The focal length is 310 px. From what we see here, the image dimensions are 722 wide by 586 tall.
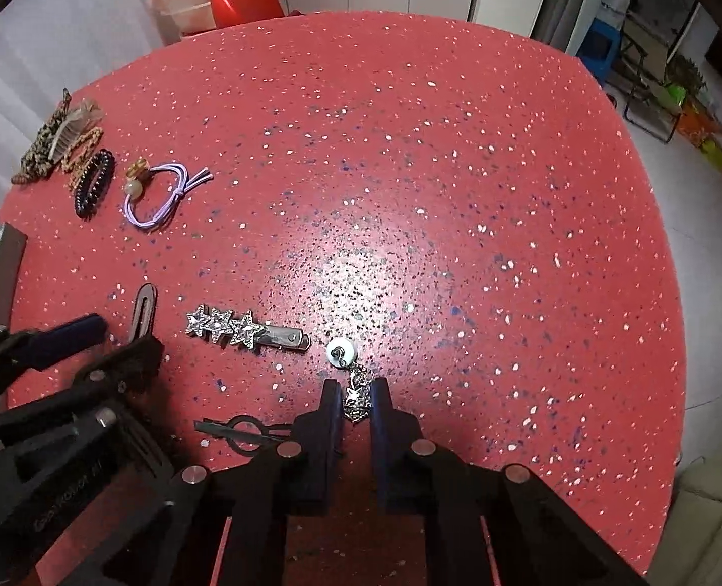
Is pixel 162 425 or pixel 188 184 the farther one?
pixel 188 184

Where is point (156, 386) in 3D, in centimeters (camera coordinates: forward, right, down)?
(12.7, -10.4, 4.6)

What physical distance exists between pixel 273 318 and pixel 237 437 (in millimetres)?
57

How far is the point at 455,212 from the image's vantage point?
15.1cm

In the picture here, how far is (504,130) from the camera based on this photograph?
0.171 m

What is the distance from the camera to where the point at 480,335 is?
13.3 cm

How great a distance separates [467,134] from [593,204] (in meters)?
0.095

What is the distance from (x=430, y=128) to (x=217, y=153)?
0.437 feet

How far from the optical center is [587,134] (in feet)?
0.577

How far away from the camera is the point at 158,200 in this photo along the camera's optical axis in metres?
0.159

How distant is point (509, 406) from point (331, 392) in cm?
8.2

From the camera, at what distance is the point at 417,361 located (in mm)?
131

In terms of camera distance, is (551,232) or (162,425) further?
(551,232)

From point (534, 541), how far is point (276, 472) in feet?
0.207

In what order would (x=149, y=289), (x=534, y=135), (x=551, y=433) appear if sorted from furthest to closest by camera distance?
(x=534, y=135) → (x=149, y=289) → (x=551, y=433)

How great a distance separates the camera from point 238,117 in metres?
0.177

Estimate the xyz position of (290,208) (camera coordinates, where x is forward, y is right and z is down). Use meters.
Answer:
(0.153, -0.036, -0.044)

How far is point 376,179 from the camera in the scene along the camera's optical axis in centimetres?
15.7

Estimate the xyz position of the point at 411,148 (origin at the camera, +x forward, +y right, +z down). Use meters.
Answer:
(0.164, 0.029, -0.084)

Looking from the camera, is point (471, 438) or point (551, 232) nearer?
point (471, 438)

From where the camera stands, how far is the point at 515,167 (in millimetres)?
161

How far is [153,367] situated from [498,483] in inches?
6.08

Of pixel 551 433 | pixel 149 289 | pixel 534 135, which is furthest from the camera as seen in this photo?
pixel 534 135
